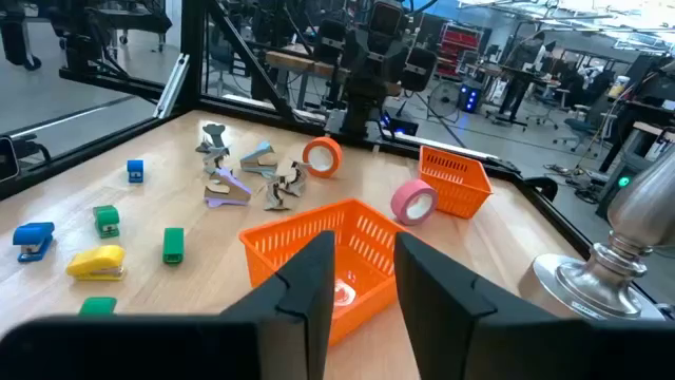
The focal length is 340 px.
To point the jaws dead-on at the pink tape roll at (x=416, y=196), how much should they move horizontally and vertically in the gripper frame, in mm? right by 94 millimeters / down by 111 millimeters
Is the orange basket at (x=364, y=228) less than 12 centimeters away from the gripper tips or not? no
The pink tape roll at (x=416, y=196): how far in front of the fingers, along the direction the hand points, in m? 0.321 meters
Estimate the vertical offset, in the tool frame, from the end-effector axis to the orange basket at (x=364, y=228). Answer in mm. down by 118 millimeters
